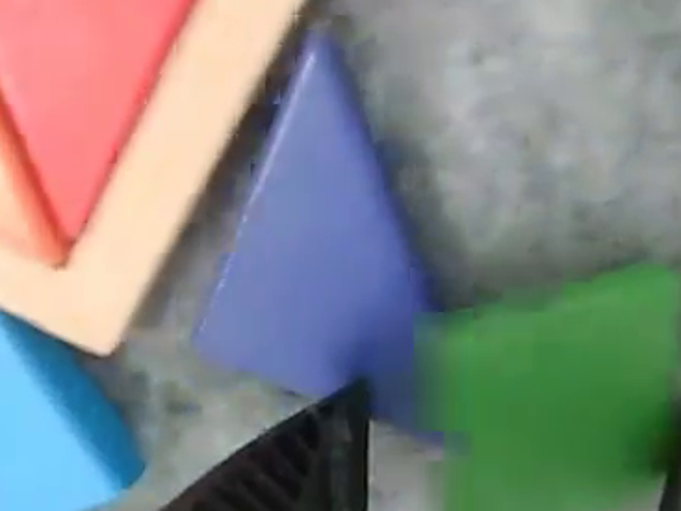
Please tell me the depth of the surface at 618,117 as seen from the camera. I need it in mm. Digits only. 102
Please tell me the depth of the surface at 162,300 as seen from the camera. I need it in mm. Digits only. 119
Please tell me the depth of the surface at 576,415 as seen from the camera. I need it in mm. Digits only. 110
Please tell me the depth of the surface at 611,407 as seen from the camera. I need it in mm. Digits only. 110
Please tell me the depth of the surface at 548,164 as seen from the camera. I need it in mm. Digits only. 105
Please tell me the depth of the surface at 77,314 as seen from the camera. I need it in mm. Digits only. 110
